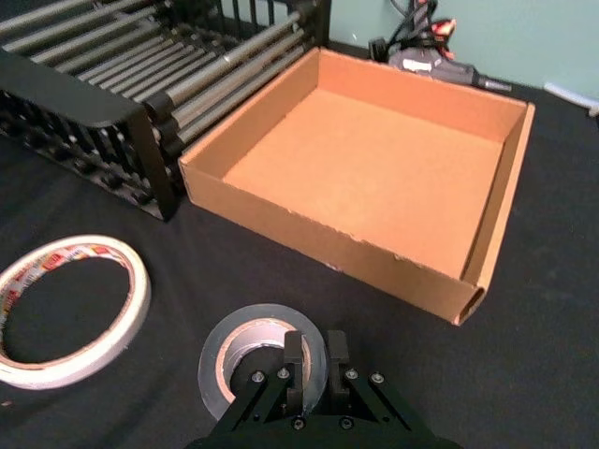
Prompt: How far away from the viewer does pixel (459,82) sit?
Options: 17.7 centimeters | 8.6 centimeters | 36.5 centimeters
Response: 36.5 centimeters

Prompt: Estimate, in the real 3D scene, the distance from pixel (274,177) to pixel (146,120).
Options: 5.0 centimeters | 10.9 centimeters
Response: 10.9 centimeters

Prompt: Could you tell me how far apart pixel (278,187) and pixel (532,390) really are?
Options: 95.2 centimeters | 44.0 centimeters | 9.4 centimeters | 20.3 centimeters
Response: 20.3 centimeters

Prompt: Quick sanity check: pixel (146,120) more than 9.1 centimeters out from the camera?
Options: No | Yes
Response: Yes

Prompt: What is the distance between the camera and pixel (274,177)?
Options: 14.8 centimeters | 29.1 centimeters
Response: 29.1 centimeters

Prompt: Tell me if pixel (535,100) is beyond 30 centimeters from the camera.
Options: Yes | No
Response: Yes

